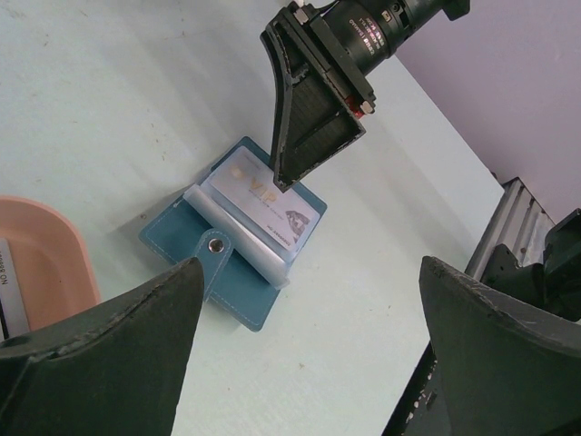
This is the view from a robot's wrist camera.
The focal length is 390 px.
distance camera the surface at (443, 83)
Measured from the camera, the surface at (443, 83) is 67.6 cm away.
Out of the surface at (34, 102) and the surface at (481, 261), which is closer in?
Of the surface at (34, 102) and the surface at (481, 261), the one in front from the camera's view is the surface at (34, 102).
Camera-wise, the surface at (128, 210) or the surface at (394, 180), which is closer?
For the surface at (128, 210) versus the surface at (394, 180), closer to the camera is the surface at (128, 210).
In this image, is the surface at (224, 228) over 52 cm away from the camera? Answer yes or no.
No.
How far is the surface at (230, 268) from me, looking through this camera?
The depth of the surface at (230, 268) is 27.6 cm.
